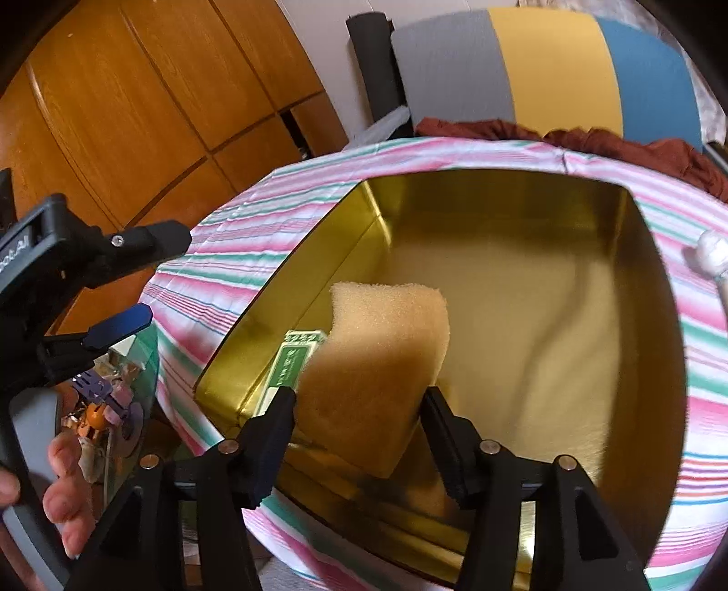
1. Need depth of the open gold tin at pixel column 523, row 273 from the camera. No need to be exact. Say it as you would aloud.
nineteen centimetres
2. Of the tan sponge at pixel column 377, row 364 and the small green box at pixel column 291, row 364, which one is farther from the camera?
the small green box
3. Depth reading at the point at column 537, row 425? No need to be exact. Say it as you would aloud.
twelve centimetres
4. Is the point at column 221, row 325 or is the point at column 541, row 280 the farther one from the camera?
the point at column 221, row 325
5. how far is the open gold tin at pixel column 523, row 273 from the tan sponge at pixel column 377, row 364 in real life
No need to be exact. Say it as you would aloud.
fifteen centimetres
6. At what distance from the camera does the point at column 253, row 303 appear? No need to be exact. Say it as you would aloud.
twenty-one centimetres
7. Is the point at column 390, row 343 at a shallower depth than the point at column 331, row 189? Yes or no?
yes
